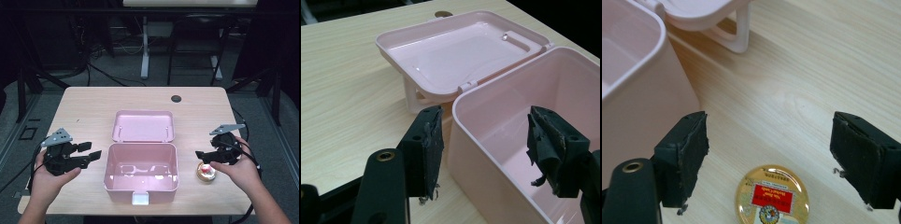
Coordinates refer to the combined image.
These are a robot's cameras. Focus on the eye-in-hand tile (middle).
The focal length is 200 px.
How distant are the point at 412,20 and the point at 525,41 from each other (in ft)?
1.028

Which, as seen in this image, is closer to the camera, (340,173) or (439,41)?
(340,173)

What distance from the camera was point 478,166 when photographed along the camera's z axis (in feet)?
0.605

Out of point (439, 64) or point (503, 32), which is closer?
point (439, 64)

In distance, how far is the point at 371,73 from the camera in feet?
1.253

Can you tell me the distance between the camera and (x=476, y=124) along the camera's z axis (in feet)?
0.888

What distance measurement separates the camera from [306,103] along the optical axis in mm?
330

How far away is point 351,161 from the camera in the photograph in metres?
0.279

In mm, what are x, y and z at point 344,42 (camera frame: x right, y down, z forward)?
(-213, -141, 429)

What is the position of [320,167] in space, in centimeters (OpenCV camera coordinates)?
(-16.4, 7.1, 27.2)

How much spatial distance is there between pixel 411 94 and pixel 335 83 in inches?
6.46

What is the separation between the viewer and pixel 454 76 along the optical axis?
0.262 metres

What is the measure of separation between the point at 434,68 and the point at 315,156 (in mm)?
193

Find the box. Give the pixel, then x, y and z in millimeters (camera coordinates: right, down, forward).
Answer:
(570, 93), at (186, -28, 298)

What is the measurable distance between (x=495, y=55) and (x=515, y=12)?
15.34 inches

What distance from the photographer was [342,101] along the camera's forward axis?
1.109 ft

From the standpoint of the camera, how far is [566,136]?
72 millimetres

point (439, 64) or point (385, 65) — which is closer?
point (439, 64)
